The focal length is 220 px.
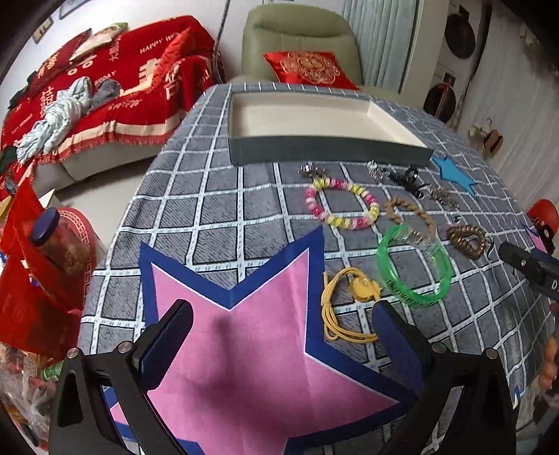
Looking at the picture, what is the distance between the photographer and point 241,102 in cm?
33.5

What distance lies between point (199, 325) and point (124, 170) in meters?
1.45

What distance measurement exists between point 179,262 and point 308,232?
0.345 ft

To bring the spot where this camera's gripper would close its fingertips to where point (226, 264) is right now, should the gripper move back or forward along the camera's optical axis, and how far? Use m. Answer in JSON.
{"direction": "forward", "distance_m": 0.022}

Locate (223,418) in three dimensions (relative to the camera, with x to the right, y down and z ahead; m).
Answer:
(-0.034, 0.104, 0.090)

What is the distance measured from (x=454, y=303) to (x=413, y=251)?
6.5cm

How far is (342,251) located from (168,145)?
0.26 meters

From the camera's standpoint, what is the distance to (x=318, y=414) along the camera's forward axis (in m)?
0.09

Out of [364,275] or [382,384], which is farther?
[364,275]

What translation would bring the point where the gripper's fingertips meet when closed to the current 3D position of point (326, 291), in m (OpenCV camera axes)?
(0.029, -0.001, 0.005)

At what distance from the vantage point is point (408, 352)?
6.5 cm

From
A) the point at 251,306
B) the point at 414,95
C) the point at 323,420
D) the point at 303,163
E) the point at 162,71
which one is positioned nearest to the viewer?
the point at 323,420

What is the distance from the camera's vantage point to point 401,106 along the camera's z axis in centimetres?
51.2

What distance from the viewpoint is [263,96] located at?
33.5 cm

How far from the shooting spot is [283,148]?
0.22 meters

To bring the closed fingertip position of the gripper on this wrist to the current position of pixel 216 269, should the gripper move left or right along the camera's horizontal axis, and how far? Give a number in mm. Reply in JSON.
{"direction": "left", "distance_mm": 47}

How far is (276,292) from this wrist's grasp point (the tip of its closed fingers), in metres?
0.01

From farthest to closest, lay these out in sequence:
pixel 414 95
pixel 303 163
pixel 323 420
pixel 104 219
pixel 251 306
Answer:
1. pixel 414 95
2. pixel 104 219
3. pixel 303 163
4. pixel 251 306
5. pixel 323 420

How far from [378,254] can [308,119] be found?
0.861 ft

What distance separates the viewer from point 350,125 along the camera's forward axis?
0.32 m

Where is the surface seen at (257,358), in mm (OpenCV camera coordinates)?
(-15, 72, 116)

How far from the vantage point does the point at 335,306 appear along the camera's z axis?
0.14 meters

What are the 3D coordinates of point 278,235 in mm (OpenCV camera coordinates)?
(-3, -3, 170)

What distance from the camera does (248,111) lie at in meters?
0.33

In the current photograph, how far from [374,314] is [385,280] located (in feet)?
0.16

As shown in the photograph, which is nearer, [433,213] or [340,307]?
[340,307]

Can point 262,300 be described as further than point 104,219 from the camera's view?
No
